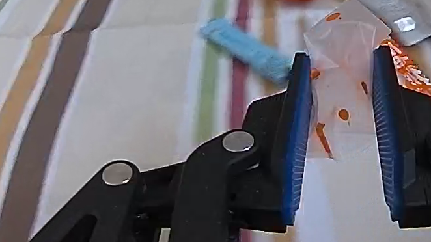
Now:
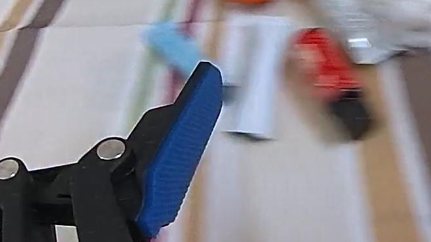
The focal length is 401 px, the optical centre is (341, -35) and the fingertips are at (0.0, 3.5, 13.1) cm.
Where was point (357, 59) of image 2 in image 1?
[404, 42]
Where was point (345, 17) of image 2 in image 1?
[387, 6]
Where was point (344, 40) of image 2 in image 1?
[392, 26]
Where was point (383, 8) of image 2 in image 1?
out of view
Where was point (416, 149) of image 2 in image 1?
out of view
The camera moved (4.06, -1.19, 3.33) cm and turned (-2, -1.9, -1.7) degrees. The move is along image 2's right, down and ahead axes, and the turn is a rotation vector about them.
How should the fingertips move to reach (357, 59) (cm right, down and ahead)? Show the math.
Same point in image 1: (404, 42)
Lens distortion: small
With the camera's turn undone = (404, 42) rotated by (2, 1.9, 1.7) degrees = (415, 30)
Shift in x = 415 − 357 = 58 px
Pixels from centre = 415 − 341 = 74 px
Depth = (focal length × move right − pixels from centre × move ahead) ÷ shift = (401 × 4.06 − 74 × 3.33) ÷ 58 = (1628.06 − 246.42) ÷ 58 = 1381.64 ÷ 58 = 23.8 cm
Right of the camera = (x − centre x) × depth ÷ focal length = (357 − 341) × 23.8 ÷ 401 = 0.9 cm
Down from the camera = (y − centre y) × depth ÷ focal length = (59 − (-35)) × 23.8 ÷ 401 = 5.6 cm
Offset = (right, down, depth) − fingertips = (0.9, 5.6, 23.8) − (0.0, 3.5, 13.1) = (0.9, 2.1, 10.7) cm
If I closed now, would that point be between the fingertips? no
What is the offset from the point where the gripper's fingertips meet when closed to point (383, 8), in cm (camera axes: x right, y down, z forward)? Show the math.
Same point in image 1: out of view, so can't triangulate
Depth by eye ≈ 24.1 cm
Right of the camera = (x − centre x) × depth ÷ focal length = (383 − 341) × 24.1 ÷ 401 = 2.5 cm
Down from the camera = (y − centre y) × depth ÷ focal length = (8 − (-35)) × 24.1 ÷ 401 = 2.6 cm
Offset = (right, down, depth) − fingertips = (2.5, 2.6, 24.1) − (0.0, 3.5, 13.1) = (2.5, -0.9, 11.0) cm
If I closed now, would that point be between the fingertips? no
